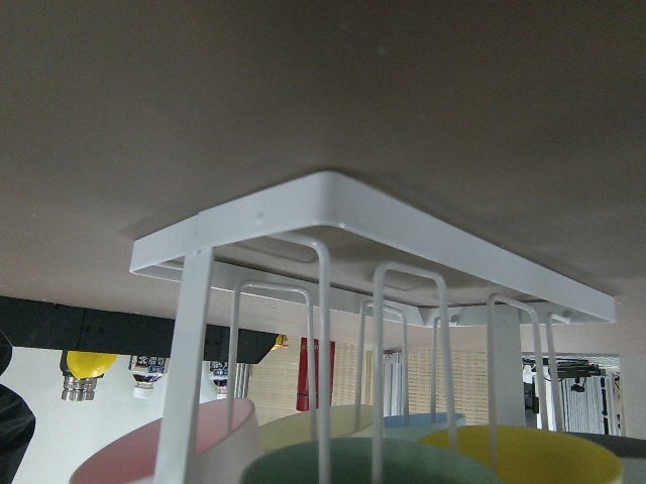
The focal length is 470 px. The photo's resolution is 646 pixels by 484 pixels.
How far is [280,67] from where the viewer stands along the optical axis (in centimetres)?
8.2

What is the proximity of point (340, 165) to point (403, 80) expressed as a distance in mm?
38

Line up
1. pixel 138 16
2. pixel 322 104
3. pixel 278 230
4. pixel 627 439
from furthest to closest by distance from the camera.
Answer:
pixel 627 439 → pixel 278 230 → pixel 322 104 → pixel 138 16

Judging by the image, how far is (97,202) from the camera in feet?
0.529

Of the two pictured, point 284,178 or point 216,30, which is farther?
point 284,178

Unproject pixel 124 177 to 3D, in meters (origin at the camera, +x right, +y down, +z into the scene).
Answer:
(-0.058, -0.020, 0.138)

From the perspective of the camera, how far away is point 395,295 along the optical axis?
0.312 meters

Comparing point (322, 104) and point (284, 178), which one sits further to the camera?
point (284, 178)

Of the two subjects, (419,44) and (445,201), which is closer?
(419,44)

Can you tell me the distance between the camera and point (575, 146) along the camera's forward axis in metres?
0.102

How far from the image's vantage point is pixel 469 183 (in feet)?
0.408

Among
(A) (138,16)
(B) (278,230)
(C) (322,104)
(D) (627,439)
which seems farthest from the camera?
(D) (627,439)

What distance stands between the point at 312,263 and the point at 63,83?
0.155m

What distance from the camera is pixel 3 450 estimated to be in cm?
132.6

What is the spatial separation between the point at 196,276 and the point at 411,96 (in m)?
0.100

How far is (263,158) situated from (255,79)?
34mm

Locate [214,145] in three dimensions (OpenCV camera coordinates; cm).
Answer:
(-2.6, -2.4, 11.3)

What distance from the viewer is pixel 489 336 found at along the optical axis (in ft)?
0.747

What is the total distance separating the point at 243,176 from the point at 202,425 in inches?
4.75

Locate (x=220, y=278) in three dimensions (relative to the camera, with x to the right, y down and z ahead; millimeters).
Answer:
(-52, 17, 238)

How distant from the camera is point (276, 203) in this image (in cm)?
13.1

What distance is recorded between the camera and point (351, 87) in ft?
0.282

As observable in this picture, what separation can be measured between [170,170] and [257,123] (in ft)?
0.134
